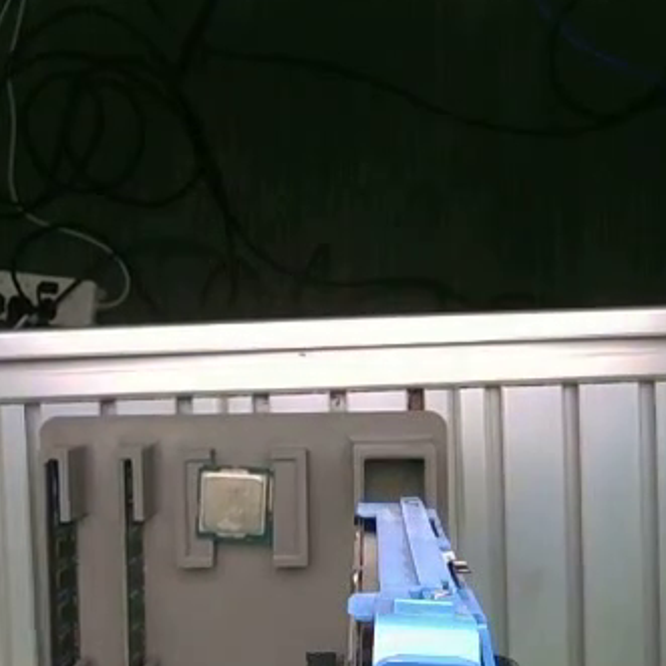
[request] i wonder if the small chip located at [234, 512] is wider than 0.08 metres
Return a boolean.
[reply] false
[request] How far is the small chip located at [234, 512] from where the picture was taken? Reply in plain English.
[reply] The small chip located at [234, 512] has a depth from the camera of 393 millimetres.
